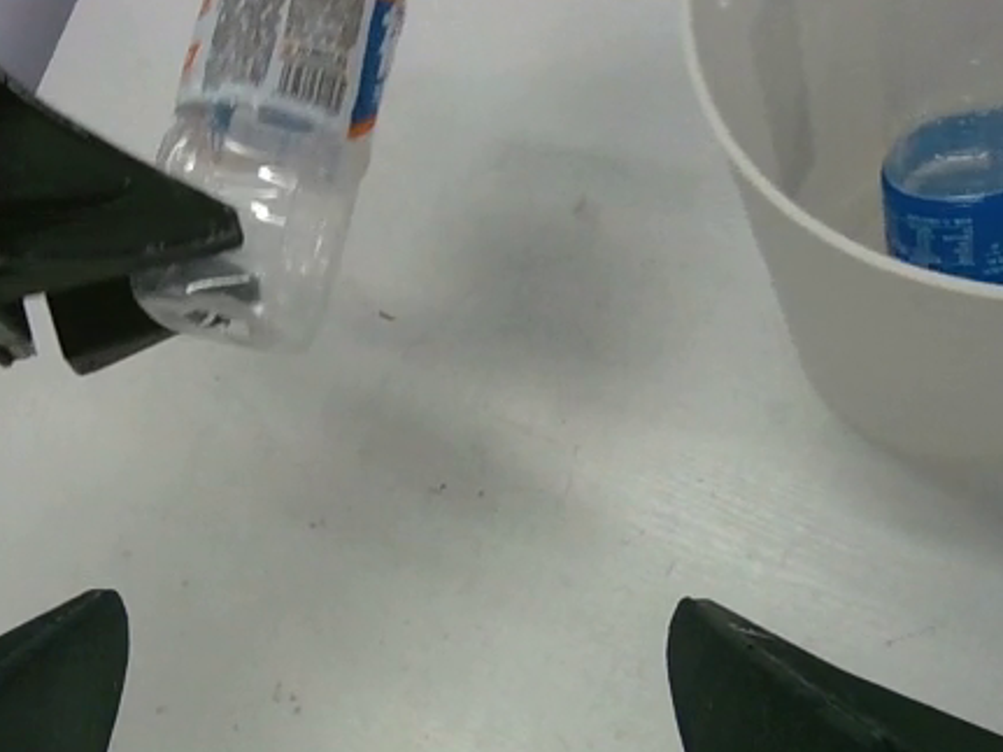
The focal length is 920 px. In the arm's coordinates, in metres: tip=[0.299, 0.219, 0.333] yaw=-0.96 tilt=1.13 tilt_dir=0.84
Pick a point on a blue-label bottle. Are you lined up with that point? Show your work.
Blue-label bottle: pixel (980, 192)
Going straight down, the gripper lands at: (699, 671)
Offset right in the image ≈ 0.124 m
Offset up in the image ≈ 0.165 m
Image right, in the arm's axes = (cos(yaw), sin(yaw)) = (cos(-0.96), sin(-0.96)) = (0.574, -0.819)
Image up, in the arm's axes = (-sin(yaw), cos(yaw)) = (0.819, 0.574)
Move = offset right * image right + offset up * image up = 0.124 * (0.574, -0.819) + 0.165 * (0.819, 0.574) = (0.206, -0.007) m
New position = tip + move = (0.299, 0.219) + (0.206, -0.007) = (0.505, 0.212) m
Distance to move = sqrt(0.206^2 + (-0.007)^2) = 0.206 m
Lined up (within 0.02 m)? 0.206 >= 0.02, so no
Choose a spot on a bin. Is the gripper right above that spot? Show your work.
Bin: pixel (929, 392)
Going straight down, the gripper lands at: (699, 671)
Offset right in the image ≈ 0.098 m
Offset up in the image ≈ 0.086 m
Image right, in the arm's axes = (cos(yaw), sin(yaw)) = (cos(-0.96), sin(-0.96)) = (0.574, -0.819)
Image up, in the arm's axes = (-sin(yaw), cos(yaw)) = (0.819, 0.574)
Move = offset right * image right + offset up * image up = 0.098 * (0.574, -0.819) + 0.086 * (0.819, 0.574) = (0.127, -0.031) m
New position = tip + move = (0.299, 0.219) + (0.127, -0.031) = (0.426, 0.188) m
Distance to move = sqrt(0.127^2 + (-0.031)^2) = 0.131 m
Lined up (within 0.02 m)? 0.131 >= 0.02, so no
